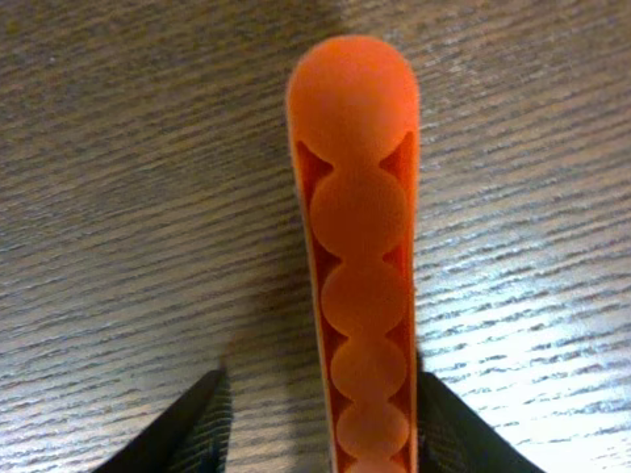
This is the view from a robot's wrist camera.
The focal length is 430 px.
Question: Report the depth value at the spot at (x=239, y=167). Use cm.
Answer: About 8.6cm.

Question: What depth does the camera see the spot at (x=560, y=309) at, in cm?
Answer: It's roughly 9.4cm from the lens.

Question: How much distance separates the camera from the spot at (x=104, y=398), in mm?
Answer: That's 100mm.

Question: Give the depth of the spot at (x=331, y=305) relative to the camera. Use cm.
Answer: Looks like 7.0cm.

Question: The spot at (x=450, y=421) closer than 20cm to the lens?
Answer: yes

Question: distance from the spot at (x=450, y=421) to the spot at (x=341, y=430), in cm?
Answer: It's about 2.0cm.

